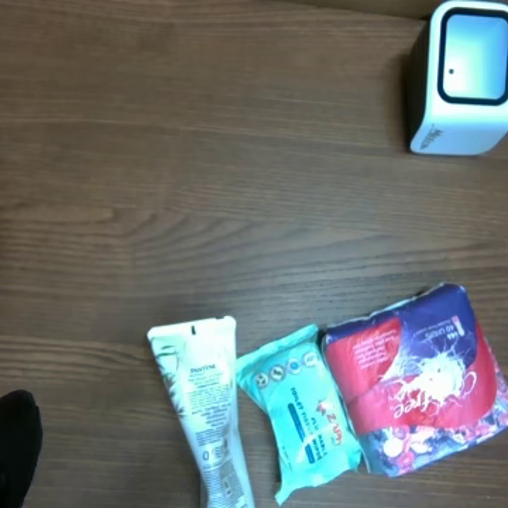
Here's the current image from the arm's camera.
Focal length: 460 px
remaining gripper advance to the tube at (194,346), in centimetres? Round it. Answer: About 24 cm
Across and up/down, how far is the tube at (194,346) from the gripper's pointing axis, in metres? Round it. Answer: Left: 0.07 m; down: 0.17 m
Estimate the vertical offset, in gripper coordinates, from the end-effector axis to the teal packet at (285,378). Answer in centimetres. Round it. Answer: Down: 19 cm
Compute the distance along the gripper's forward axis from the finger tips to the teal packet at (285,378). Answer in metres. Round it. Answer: About 0.23 m
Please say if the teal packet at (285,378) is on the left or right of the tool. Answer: Right
